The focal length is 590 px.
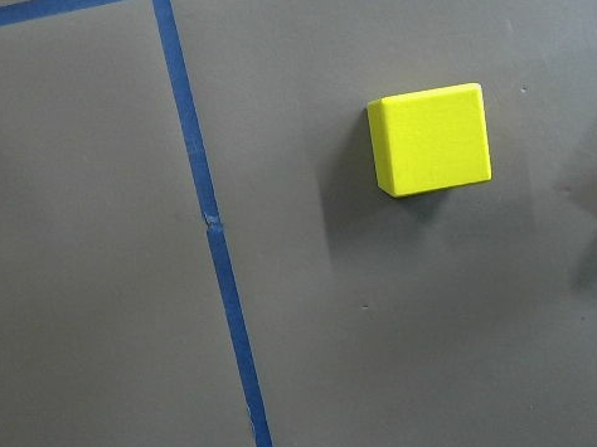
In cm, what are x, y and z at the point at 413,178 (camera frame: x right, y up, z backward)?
(5.6, 2.2, -28.7)

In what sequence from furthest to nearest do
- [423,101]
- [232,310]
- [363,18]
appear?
[232,310], [363,18], [423,101]

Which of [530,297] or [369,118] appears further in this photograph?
[530,297]

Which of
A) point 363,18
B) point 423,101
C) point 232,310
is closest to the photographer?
point 423,101

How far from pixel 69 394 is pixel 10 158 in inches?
5.58

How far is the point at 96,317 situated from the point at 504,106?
26.3 cm

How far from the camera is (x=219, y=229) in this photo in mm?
336

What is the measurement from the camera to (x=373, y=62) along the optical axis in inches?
12.76

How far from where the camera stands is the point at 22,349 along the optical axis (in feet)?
1.122

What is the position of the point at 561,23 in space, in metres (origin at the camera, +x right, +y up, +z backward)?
(0.146, 0.112, -0.324)

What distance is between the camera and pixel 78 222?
332 mm

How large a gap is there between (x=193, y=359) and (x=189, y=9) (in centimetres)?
19.9

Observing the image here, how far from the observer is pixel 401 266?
0.343 meters

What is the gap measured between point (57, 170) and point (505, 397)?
0.295 m

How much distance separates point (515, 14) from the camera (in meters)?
0.323

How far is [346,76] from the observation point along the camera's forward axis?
325mm

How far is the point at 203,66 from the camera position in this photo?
0.321 m

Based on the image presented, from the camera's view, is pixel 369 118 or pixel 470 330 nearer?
pixel 369 118

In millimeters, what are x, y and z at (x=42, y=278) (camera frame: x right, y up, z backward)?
(-147, -32, -336)

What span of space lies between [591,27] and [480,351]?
0.645ft

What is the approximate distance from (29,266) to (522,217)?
0.285 meters

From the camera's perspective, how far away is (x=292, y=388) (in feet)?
1.156

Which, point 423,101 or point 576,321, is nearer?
point 423,101
